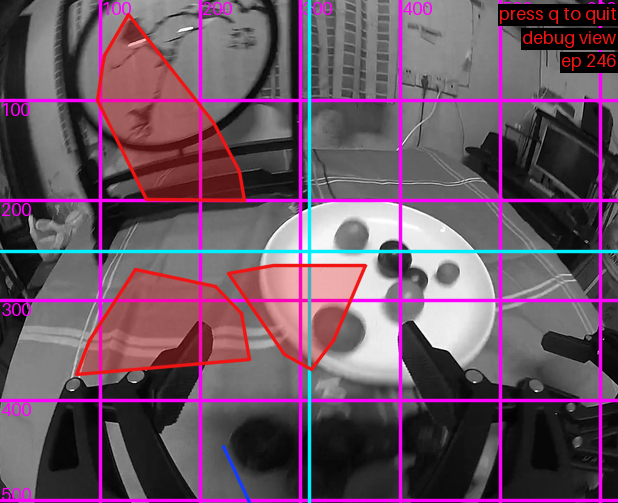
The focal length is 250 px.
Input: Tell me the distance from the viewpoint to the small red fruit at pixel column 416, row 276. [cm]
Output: 23.8 centimeters
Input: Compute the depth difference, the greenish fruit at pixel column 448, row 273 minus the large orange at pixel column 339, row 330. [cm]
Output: 7.0 centimeters
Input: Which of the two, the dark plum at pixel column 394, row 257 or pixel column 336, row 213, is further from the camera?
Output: Pixel column 336, row 213
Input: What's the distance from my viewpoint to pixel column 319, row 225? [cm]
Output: 32.1 centimeters
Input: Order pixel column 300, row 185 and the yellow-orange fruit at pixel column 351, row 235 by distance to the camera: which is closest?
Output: The yellow-orange fruit at pixel column 351, row 235
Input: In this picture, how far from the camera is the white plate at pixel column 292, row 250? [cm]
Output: 28.8 centimeters
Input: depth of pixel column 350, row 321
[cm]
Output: 18.7 centimeters
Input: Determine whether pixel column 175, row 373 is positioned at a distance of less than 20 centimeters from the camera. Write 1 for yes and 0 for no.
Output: 1
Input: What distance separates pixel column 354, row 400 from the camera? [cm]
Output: 17.5 centimeters
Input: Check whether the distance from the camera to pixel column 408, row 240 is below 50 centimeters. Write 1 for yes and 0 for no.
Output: 1
